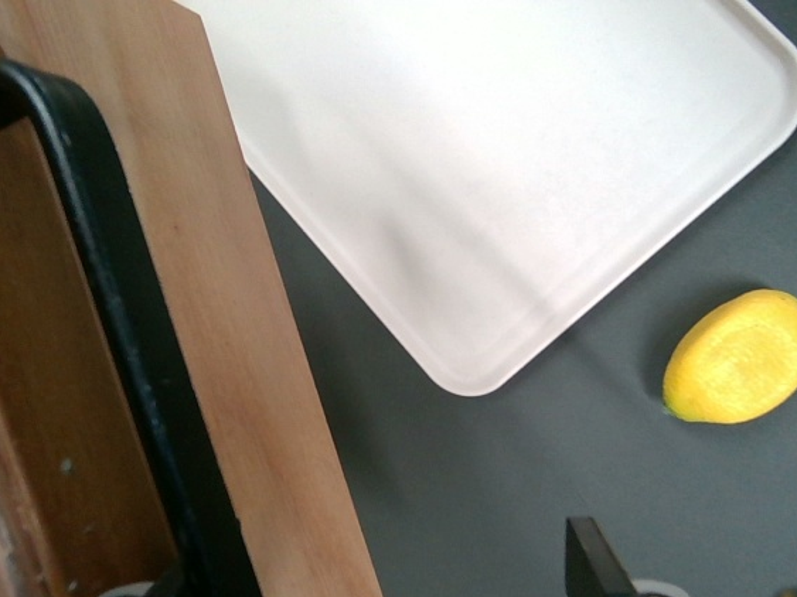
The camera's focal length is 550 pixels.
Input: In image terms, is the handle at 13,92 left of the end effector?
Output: Yes
